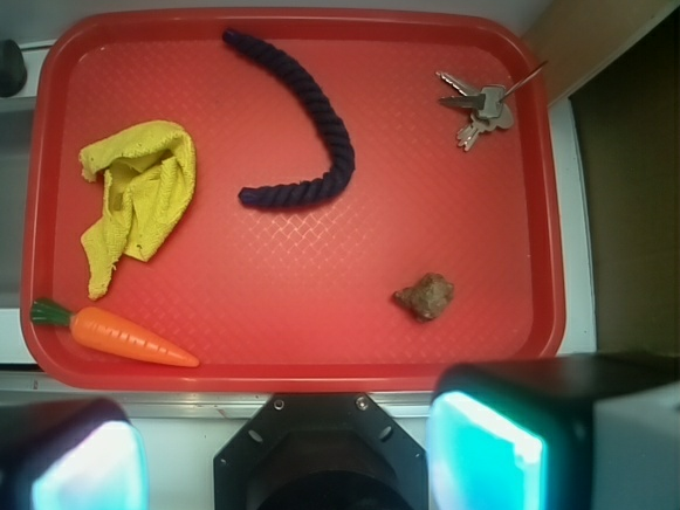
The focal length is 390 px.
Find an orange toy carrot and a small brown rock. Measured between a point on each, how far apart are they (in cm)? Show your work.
Orange toy carrot: pixel (122, 336), depth ≈ 28.1 cm
Small brown rock: pixel (426, 295), depth ≈ 28.4 cm
Gap across the image ≈ 22.6 cm
Depth gap = 28.4 − 28.1 = 0.3 cm
Distance = √(gap across the image² + depth gap²) = √(22.6² + 0.3²) = 22.6 cm
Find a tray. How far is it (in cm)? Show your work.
Pixel: (286, 280)
Opposite edges: (27, 201), (556, 197)
Apparent size = √((556 − 27)² + (201 − 197)²) = 529 px
Actual size ≈ 41.5 cm
Distance = focal length × actual size / apparent size = 390 × 41.5 / 529 = 30.6 cm
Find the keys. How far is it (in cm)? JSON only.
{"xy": [479, 104], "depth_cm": 30.5}
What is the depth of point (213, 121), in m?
0.313
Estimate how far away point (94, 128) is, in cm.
31.2
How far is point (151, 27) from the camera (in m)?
0.314
